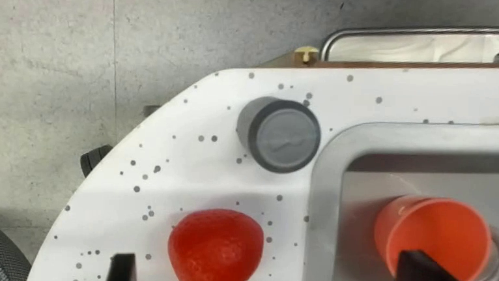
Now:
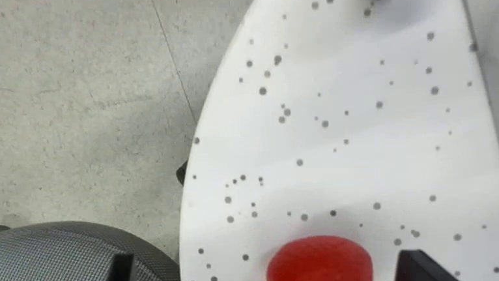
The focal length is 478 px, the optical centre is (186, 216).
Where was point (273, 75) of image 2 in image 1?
[146, 180]
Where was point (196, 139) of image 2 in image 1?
[65, 206]
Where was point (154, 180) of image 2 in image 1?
[59, 154]
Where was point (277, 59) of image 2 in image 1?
[153, 167]
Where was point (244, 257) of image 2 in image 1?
out of view
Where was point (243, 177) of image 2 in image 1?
[95, 251]
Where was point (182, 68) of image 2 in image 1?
[121, 60]
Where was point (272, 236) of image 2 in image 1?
out of view
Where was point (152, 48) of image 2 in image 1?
[98, 29]
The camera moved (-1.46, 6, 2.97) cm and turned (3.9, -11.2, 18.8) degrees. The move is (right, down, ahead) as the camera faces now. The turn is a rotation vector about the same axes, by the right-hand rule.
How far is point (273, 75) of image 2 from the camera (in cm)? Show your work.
Match in image 1: (146, 180)
Lens distortion: small
Without the rotation = (146, 180) rotated by (-3.9, 11.2, -18.8) degrees = (234, 212)
Disparity in y = 212 − 75 = 137 px
Pixels from centre = 212 − 216 = -4 px
Depth = (focal length × move down − pixels from centre × move ahead) / disparity = (478 × 6 − (-4) × 2.97) / 137 = (2868 − (-11.88)) / 137 = 2879.88 / 137 = 21.0 cm
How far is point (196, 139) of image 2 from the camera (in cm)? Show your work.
Match in image 1: (65, 206)
Lens distortion: small
Without the rotation = (65, 206) rotated by (-3.9, 11.2, -18.8) degrees = (167, 261)
Disparity in y = 261 − 139 = 122 px
Pixels from centre = 261 − 216 = 45 px
Depth = (focal length × move down − pixels from centre × move ahead) / disparity = (478 × 6 − 45 × 2.97) / 122 = (2868 − 133.65) / 122 = 2734.35 / 122 = 22.4 cm
